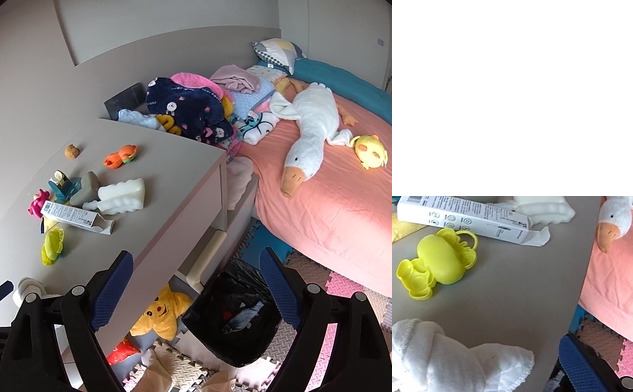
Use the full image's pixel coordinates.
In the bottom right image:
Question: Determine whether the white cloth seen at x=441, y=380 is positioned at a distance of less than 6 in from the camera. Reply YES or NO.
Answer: YES

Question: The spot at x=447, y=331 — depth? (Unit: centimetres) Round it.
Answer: Looks like 18 cm.

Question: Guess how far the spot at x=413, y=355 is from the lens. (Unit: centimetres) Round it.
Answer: It's about 11 cm away.

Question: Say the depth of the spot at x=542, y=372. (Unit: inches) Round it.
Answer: I'd say 7 in.

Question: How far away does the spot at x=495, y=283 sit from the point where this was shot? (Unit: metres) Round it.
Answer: 0.21 m or so.

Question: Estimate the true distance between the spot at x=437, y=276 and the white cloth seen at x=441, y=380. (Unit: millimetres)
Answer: It's about 97 mm.

